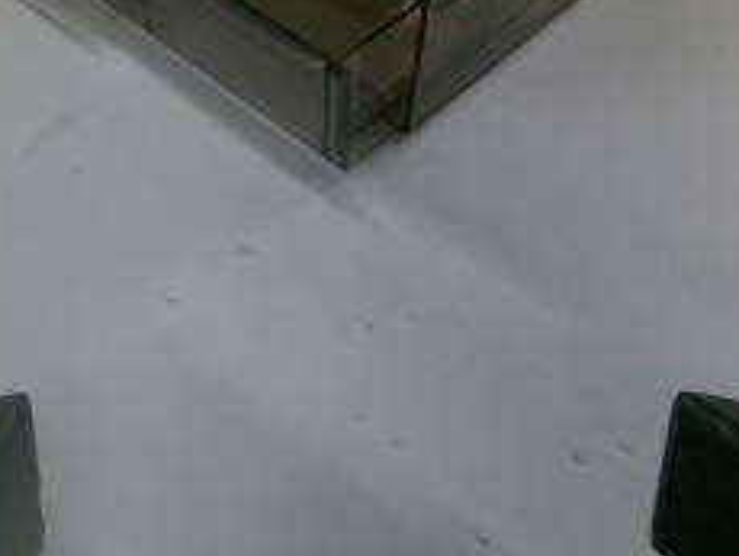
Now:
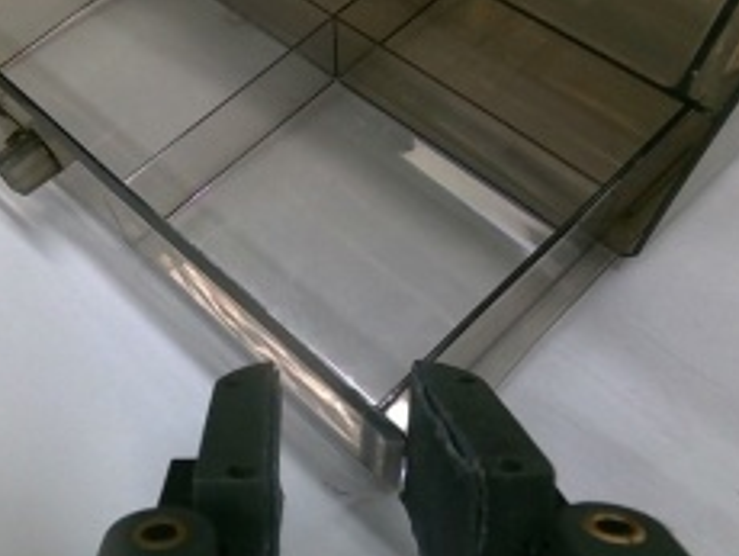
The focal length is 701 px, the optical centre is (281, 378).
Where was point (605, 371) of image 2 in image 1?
[380, 211]
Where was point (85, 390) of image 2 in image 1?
out of view
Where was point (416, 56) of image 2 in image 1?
out of view
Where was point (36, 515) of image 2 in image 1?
out of view
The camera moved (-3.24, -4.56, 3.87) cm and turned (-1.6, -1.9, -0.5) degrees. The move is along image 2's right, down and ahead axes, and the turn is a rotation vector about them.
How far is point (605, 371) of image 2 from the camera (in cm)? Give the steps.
Same point in image 1: (380, 211)
Lens distortion: small
Without the rotation = (380, 211) rotated by (1.6, 1.9, 0.5) degrees = (406, 190)
Disparity in x = 406 - 605 = -199 px
Pixels from centre = 406 - 281 = 125 px
Depth = (focal length × move right - pixels from centre × move ahead) / disparity = (701 × (-3.24) - 125 × 3.87) / (-199) = (-2271.24 - 483.75) / (-199) = -2754.99 / (-199) = 13.8 cm
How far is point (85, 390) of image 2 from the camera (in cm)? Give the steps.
Same point in image 1: out of view, so can't triangulate
Depth ≈ 14.3 cm
